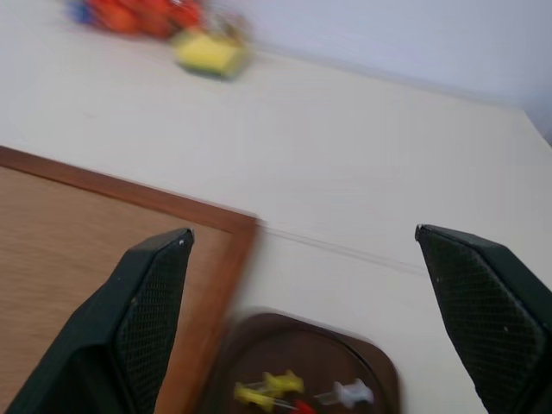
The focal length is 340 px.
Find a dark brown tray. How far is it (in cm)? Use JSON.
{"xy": [269, 342], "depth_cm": 16.9}
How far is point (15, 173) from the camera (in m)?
0.234
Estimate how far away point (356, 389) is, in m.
0.159
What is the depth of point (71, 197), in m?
0.225
